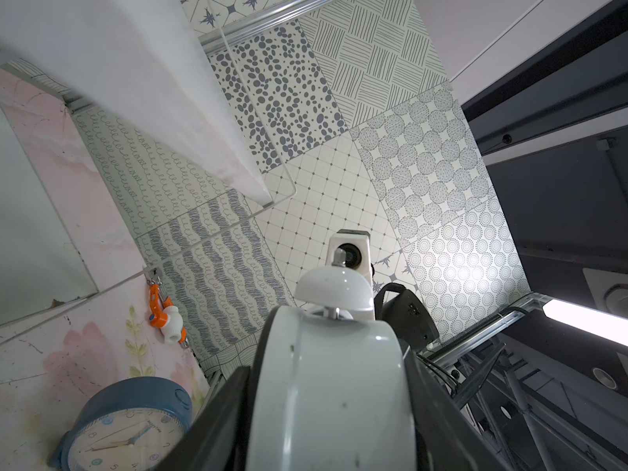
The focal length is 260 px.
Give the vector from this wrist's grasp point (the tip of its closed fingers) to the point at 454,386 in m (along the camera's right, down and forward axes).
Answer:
(0.319, 0.275, 0.502)

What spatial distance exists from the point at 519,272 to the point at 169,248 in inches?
40.90

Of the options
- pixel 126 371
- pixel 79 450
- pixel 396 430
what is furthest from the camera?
pixel 126 371

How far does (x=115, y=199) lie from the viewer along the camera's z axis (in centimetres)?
70.7

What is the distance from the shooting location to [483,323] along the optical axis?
31.60 inches

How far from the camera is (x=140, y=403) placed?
1.018ft

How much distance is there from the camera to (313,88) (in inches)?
28.46

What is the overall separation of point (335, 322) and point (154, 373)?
553 millimetres

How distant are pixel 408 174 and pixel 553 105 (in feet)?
7.778

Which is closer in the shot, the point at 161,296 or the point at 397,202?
the point at 161,296

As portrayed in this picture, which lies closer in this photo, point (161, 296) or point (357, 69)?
point (161, 296)

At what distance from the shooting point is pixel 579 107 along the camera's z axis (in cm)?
194.1

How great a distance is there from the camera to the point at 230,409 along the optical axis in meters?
0.077

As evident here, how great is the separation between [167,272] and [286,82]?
1.885 feet

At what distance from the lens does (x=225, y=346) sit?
29.38 inches

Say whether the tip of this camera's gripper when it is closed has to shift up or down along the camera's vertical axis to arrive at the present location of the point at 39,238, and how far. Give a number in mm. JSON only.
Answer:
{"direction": "up", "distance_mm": 47}

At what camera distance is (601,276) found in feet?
6.150

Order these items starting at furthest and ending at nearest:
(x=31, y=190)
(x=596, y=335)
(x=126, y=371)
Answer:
(x=596, y=335) → (x=126, y=371) → (x=31, y=190)

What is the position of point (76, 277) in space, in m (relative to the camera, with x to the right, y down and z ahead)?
(-0.197, 0.032, 0.230)

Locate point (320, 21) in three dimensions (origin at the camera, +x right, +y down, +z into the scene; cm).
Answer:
(1.8, -55.4, 71.8)

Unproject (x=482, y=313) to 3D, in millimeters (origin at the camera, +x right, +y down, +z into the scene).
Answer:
(531, 230, 811)

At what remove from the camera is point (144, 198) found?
0.711 metres

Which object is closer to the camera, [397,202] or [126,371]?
[126,371]

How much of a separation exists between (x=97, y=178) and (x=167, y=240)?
196 mm

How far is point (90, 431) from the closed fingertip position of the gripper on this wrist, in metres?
0.364

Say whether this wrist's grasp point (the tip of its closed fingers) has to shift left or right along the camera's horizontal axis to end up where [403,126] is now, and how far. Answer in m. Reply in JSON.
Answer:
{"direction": "right", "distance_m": 0.254}

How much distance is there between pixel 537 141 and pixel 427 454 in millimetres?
2317
